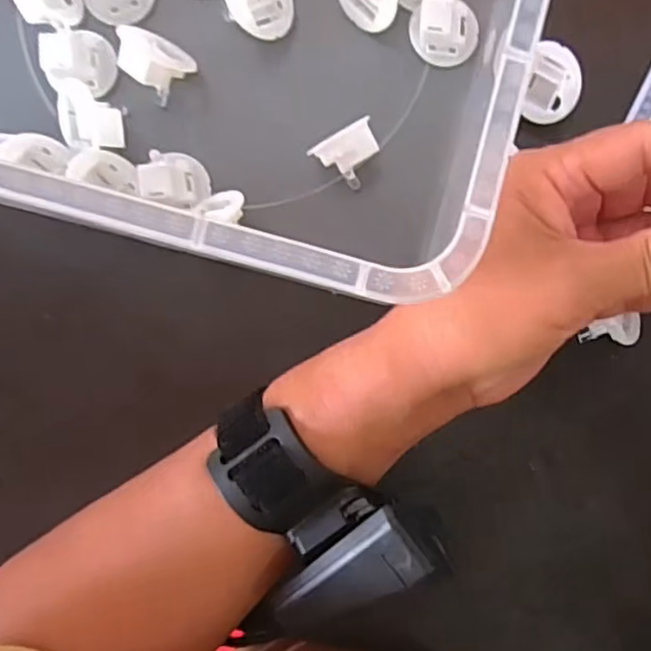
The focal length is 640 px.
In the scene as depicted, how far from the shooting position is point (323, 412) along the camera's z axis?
0.748ft

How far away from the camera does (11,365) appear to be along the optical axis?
361mm

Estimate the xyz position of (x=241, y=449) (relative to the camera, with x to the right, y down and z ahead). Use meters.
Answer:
(-0.028, 0.046, 0.237)

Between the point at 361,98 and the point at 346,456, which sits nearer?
the point at 346,456

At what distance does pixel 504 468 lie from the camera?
0.28m

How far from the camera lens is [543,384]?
288 millimetres

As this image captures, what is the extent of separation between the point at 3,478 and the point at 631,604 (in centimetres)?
31.3

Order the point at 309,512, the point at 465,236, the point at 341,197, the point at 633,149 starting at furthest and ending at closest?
the point at 341,197 > the point at 309,512 > the point at 633,149 > the point at 465,236

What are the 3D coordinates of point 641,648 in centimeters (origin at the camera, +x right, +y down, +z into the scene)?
(14.7, 15.2, 25.5)

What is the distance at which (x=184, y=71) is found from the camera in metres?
0.35

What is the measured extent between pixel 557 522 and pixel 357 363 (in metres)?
0.14

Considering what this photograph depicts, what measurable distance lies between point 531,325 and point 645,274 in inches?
1.70

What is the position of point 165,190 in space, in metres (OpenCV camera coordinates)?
(-0.068, -0.057, 0.335)

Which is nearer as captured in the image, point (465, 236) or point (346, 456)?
point (465, 236)

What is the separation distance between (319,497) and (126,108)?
0.22 meters

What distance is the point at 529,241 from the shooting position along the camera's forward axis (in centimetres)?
21.1

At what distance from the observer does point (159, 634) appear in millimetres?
246

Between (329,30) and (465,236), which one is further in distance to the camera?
(329,30)

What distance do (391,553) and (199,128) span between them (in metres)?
0.24

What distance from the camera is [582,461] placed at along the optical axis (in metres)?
0.28

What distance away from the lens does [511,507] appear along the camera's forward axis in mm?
280

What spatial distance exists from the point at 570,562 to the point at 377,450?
0.12m

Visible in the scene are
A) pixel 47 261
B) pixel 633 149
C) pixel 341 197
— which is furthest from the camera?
pixel 47 261
